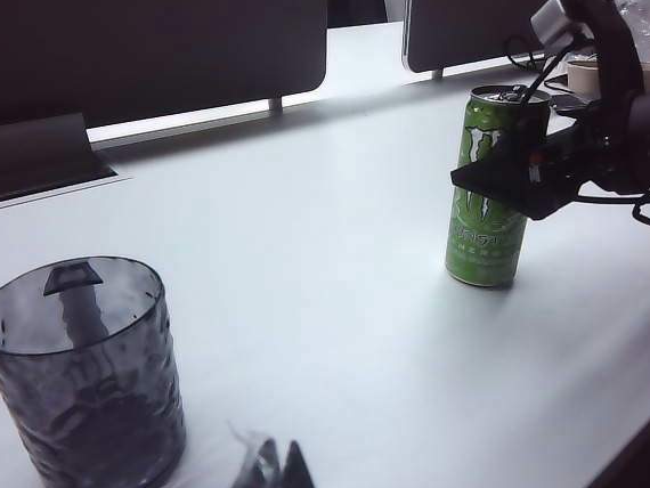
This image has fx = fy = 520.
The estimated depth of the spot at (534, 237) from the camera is 481 mm.
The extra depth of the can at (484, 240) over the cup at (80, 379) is 178 mm.
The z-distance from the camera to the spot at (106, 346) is 210 mm.
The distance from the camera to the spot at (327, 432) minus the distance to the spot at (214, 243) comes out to -187 mm.
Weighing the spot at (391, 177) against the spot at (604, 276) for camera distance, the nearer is the spot at (604, 276).
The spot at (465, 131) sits 367 mm from the camera.
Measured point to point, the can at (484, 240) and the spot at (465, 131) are 82 mm apart.
